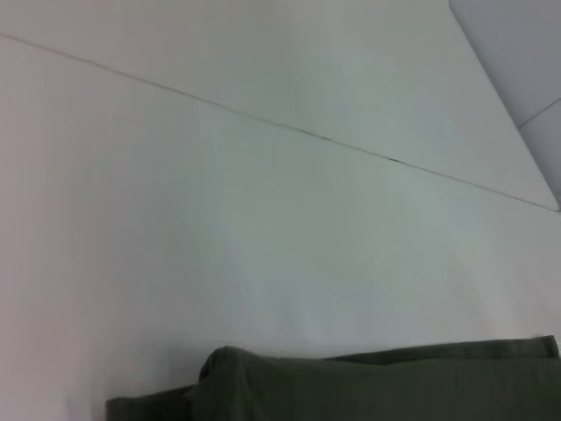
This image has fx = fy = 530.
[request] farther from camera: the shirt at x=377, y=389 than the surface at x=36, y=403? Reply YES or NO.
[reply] YES
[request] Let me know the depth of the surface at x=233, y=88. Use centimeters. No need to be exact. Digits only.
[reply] 46
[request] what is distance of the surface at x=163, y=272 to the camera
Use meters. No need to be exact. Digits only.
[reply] 0.31
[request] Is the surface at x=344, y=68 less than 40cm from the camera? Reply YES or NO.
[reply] NO
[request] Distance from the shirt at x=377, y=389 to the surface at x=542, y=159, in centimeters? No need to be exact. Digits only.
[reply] 73
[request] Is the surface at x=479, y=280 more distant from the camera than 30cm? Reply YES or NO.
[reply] YES
